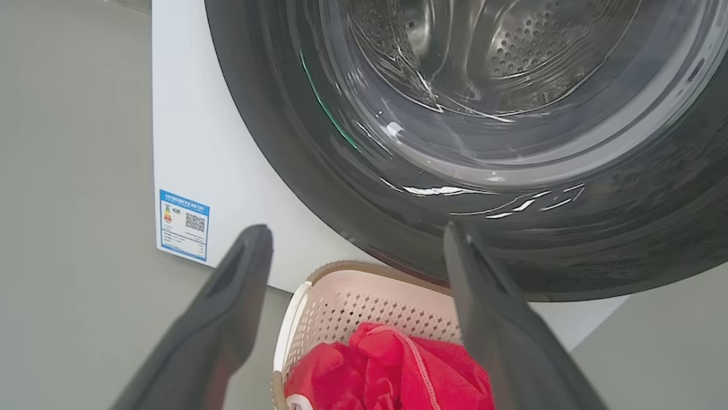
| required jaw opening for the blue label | 7.2 cm. |
